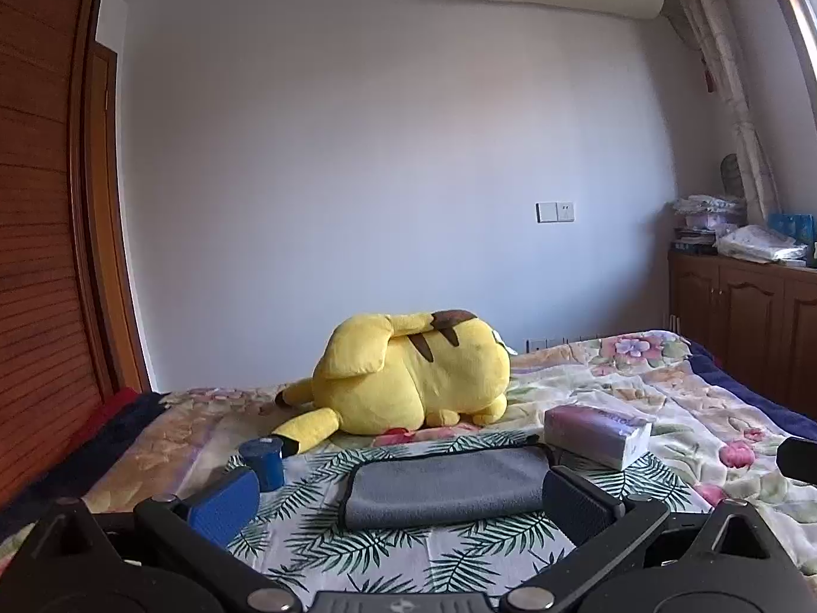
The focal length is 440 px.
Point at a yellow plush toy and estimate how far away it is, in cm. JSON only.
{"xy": [385, 373], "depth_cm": 82.5}
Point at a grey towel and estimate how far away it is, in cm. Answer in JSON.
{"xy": [440, 488], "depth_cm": 58.5}
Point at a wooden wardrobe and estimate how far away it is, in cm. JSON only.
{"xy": [29, 360], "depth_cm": 62.0}
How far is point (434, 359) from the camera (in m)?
0.848
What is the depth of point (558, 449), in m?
0.673
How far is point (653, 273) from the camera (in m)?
1.833
